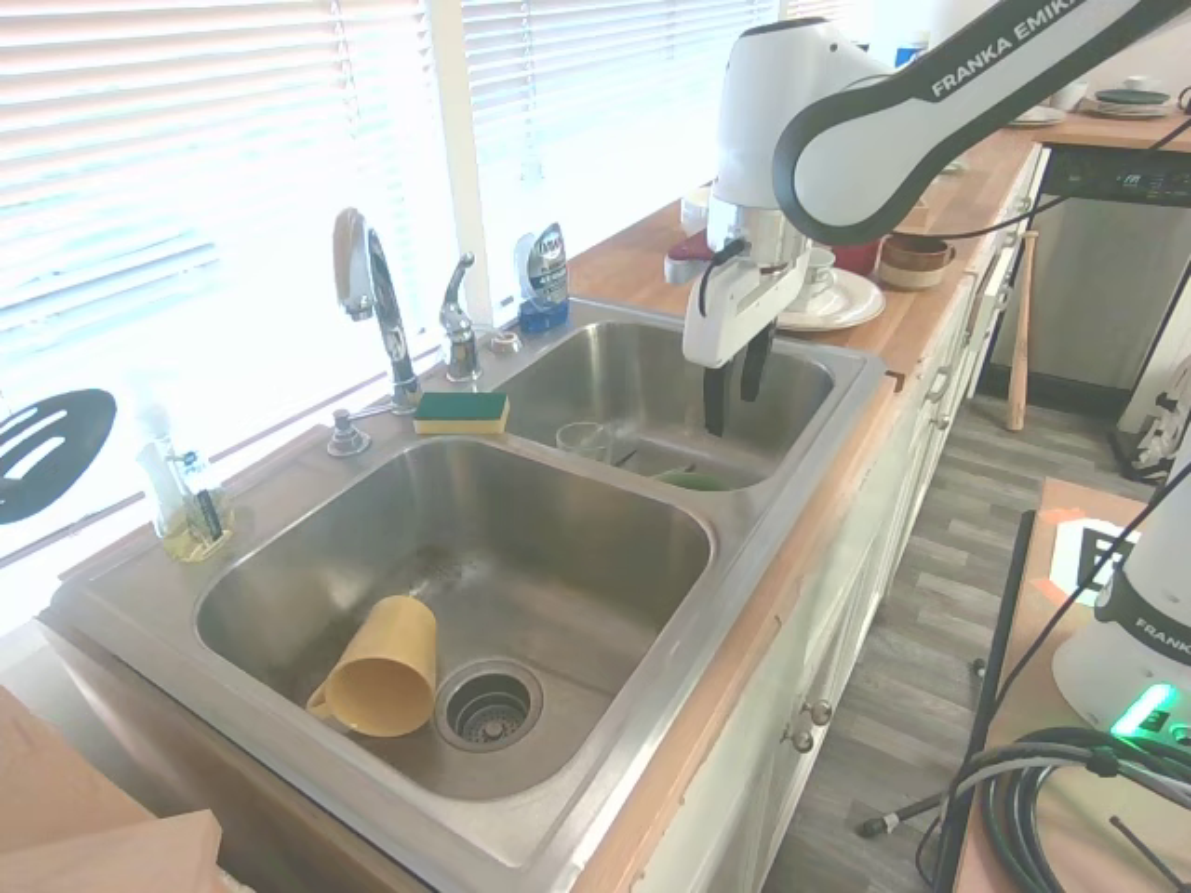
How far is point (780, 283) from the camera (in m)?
0.70
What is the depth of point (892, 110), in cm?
46.1
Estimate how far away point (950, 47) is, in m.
0.44
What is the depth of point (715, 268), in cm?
60.1
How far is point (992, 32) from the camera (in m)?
0.43
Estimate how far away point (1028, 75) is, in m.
0.43
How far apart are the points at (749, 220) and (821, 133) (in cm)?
13.4
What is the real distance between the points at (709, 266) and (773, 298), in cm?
12.8
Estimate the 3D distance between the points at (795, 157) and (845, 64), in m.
0.12
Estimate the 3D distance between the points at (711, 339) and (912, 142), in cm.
21.3
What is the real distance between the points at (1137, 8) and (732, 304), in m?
0.30
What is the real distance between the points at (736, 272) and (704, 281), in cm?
4.0
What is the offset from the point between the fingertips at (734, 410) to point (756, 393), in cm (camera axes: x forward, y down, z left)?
2.2, -1.9, -2.8
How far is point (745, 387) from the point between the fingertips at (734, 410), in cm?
4.0
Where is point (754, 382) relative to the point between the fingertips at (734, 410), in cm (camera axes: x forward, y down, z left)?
1.7, -3.0, -2.5
